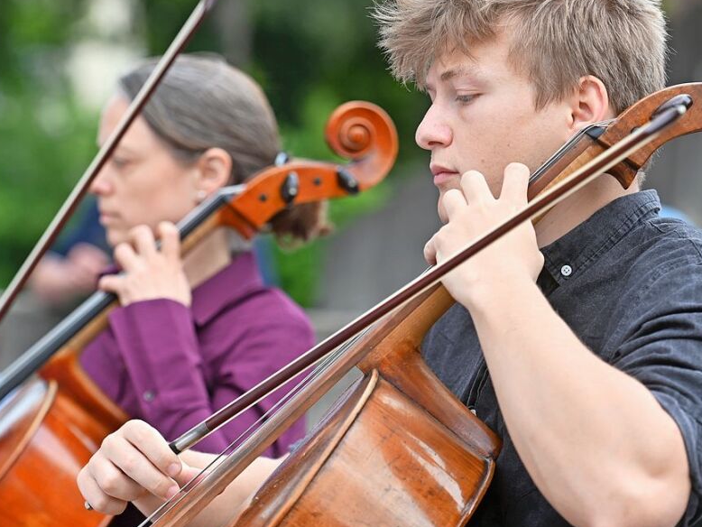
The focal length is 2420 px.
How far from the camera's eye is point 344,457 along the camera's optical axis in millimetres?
2727

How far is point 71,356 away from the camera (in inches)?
190

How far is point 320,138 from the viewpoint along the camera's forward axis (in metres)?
15.1

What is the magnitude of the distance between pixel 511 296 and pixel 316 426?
0.46 m

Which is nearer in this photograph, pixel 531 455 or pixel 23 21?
pixel 531 455

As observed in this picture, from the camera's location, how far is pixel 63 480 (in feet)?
14.5

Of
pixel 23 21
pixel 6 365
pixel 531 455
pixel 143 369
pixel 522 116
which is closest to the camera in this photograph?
pixel 531 455

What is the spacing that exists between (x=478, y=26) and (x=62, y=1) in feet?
43.7

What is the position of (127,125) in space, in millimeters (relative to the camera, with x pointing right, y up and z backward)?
(-447, 276, -4842)

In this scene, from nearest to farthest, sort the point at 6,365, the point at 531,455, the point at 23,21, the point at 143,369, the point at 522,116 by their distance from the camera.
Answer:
the point at 531,455
the point at 522,116
the point at 143,369
the point at 6,365
the point at 23,21

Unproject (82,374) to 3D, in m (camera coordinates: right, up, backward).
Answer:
(-0.53, -0.22, -4.75)

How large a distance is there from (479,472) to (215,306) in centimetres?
217

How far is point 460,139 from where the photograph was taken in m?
3.16

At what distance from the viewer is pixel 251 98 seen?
5.27m

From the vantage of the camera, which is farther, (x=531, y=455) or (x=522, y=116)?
(x=522, y=116)

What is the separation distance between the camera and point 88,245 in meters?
8.89

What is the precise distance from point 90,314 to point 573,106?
1945 millimetres

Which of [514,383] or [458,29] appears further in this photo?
[458,29]

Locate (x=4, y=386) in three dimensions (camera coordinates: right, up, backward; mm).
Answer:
(-694, -247, -4851)

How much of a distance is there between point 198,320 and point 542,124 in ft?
6.21

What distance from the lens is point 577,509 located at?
2.45m

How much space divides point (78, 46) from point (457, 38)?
1490cm

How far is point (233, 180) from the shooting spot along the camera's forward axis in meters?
5.22
